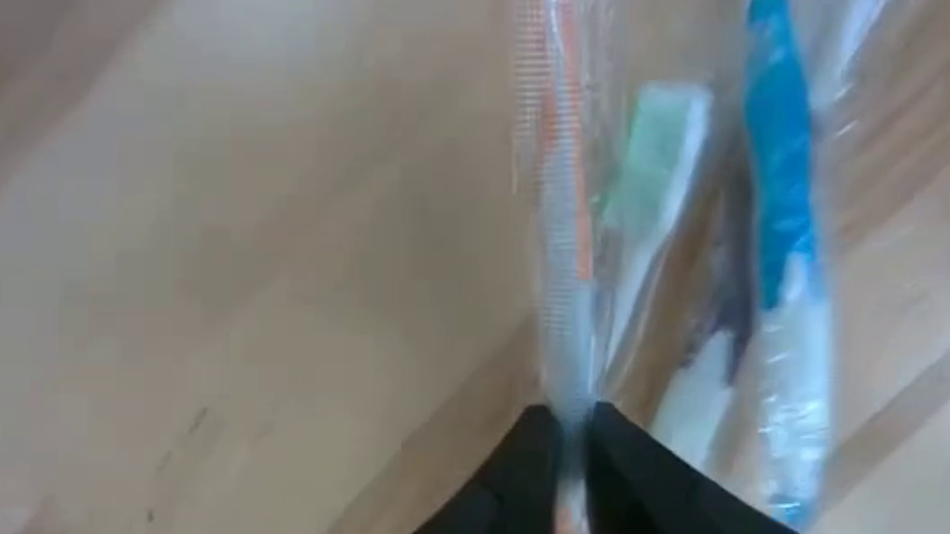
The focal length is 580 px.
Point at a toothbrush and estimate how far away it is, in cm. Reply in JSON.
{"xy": [794, 330], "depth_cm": 12.7}
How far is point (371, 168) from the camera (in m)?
0.111
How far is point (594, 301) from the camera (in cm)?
12.6
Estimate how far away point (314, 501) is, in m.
0.132
